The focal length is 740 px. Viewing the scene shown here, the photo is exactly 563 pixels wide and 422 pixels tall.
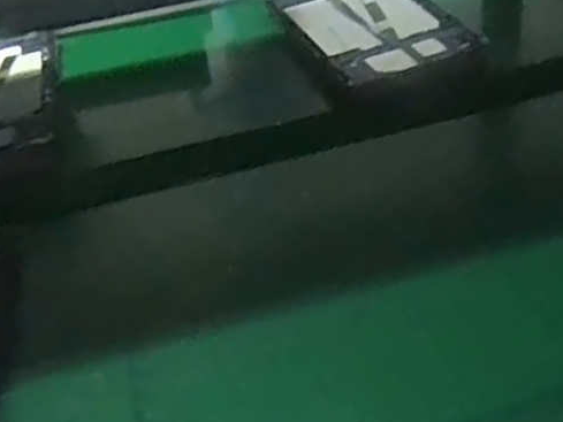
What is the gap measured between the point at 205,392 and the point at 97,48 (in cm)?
53.6

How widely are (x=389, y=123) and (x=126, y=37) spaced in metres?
0.368

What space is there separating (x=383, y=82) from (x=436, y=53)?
0.243 feet

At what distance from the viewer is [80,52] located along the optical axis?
88.3 cm

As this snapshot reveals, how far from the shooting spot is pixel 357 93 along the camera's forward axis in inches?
27.39

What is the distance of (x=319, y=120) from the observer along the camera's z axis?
695 millimetres

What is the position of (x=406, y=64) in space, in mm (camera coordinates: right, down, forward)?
(123, -143, 722)

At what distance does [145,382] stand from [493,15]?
2.613 feet

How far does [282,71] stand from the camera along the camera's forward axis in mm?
949

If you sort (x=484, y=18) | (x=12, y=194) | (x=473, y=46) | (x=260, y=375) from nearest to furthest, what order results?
(x=260, y=375), (x=12, y=194), (x=473, y=46), (x=484, y=18)

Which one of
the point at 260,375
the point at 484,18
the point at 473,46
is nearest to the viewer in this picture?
the point at 260,375

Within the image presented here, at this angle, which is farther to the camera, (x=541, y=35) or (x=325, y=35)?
(x=541, y=35)

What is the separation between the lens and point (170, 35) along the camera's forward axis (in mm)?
918

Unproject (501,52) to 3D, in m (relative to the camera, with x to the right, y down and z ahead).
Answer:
(0.331, -0.239, 1.102)

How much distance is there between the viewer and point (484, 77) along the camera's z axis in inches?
29.92

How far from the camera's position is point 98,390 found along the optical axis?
1.677 feet

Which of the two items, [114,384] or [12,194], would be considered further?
[12,194]

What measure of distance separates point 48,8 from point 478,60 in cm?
50.5

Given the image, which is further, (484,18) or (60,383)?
(484,18)

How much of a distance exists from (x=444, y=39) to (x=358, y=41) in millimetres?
88

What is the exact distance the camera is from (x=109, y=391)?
0.509m

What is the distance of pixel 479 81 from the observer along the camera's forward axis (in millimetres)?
759

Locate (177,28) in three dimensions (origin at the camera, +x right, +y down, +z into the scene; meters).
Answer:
(-0.126, -0.223, 0.914)
